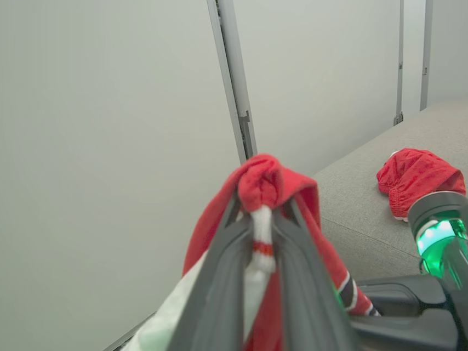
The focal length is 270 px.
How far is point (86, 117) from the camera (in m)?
0.516
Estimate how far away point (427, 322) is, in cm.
11.6
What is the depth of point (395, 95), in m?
1.474
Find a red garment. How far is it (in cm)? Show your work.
Position in the image: (416, 174)
Endpoints: (381, 191), (450, 165)
Size in the image = √((450 − 381)² + (191 − 165)²) = 74 px
True size ≈ 12.6 cm
Distance = focal length × true size / size in the image = 270 × 12.6 / 74 = 46.0 cm
